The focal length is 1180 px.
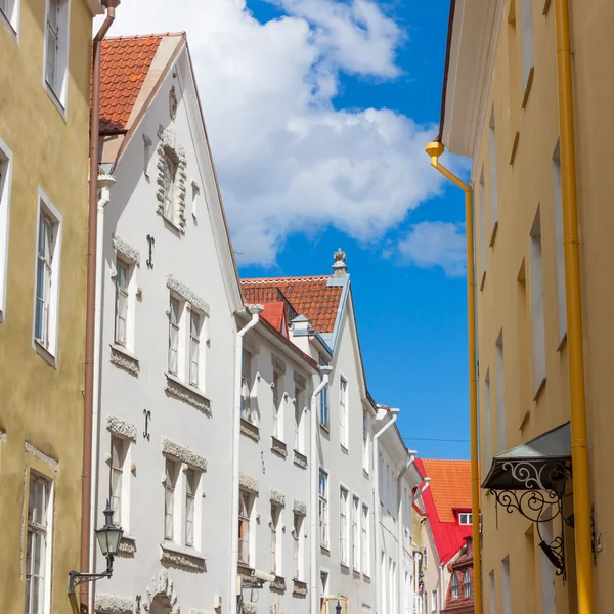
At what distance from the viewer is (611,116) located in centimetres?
782

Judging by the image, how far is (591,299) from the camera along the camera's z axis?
8477 mm

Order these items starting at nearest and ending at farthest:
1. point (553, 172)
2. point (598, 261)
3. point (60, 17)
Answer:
point (598, 261), point (553, 172), point (60, 17)

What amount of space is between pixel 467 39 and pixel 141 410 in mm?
7903

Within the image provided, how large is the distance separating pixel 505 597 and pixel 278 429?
1239cm

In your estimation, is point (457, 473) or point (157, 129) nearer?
point (157, 129)

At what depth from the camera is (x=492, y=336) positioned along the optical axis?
16609 mm

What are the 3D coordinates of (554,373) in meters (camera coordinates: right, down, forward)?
(2.21, 0.59, 10.51)

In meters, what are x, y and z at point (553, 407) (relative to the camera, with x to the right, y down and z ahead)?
(2.21, 0.91, 10.59)

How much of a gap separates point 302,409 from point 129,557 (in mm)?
11663

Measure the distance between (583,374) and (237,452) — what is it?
15525mm

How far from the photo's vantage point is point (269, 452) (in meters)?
26.3

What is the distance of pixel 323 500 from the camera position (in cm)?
3103

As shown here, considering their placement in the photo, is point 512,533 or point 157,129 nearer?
point 512,533

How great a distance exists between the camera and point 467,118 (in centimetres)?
1905

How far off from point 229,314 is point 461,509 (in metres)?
47.2

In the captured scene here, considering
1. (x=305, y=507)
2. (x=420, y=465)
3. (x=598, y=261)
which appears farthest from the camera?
(x=420, y=465)

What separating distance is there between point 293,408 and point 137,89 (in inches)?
420

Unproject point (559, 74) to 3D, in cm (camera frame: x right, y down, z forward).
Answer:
(199, -183, 927)

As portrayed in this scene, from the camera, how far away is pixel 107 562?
1606 cm

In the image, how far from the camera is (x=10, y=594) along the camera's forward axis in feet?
41.2

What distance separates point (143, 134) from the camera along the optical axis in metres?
20.3

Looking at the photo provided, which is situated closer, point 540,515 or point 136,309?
point 540,515
